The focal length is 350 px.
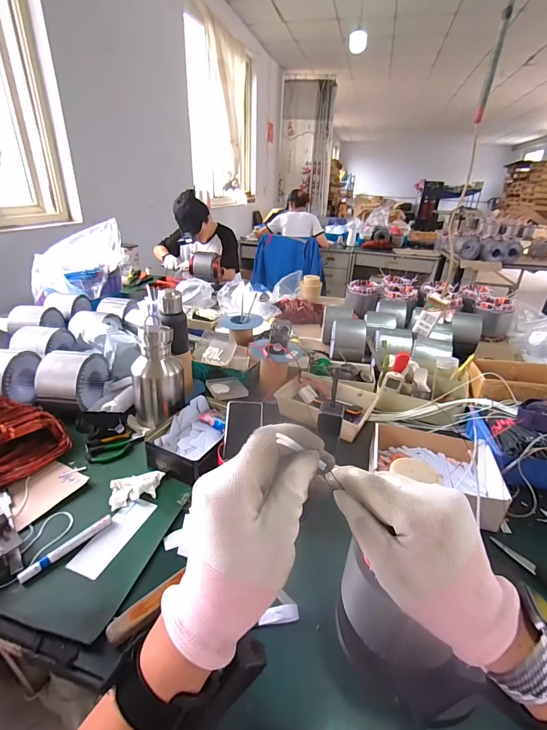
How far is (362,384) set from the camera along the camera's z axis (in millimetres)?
1045

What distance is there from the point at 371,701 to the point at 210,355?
33.48 inches

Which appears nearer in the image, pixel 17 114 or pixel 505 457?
pixel 505 457

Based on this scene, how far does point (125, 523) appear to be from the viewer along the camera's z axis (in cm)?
62.7

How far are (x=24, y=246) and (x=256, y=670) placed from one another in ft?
6.743

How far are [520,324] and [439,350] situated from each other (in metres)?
0.678

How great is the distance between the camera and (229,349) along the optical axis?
109.1cm

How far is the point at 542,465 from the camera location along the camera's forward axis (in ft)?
2.330

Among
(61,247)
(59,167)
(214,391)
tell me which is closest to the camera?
(214,391)

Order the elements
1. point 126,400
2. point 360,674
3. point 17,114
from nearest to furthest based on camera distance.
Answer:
point 360,674 < point 126,400 < point 17,114

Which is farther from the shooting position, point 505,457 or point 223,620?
point 505,457

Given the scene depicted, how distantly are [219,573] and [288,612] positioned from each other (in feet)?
1.251

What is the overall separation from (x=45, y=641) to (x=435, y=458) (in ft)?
2.466

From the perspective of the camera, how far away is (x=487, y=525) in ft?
2.197

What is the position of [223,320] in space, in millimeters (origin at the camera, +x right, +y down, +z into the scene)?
(-172, -151, 1200)

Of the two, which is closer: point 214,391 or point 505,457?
point 505,457

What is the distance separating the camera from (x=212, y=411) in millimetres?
895

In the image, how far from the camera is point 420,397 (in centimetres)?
96.9

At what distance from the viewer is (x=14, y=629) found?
47.3 cm

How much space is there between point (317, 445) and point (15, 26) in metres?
2.734

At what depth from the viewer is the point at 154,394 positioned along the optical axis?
85.4 cm

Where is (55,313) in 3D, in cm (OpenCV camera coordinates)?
(-74.0, -17.5, 119.2)

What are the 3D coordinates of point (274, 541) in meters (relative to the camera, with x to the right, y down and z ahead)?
(0.001, 0.107, 0.213)
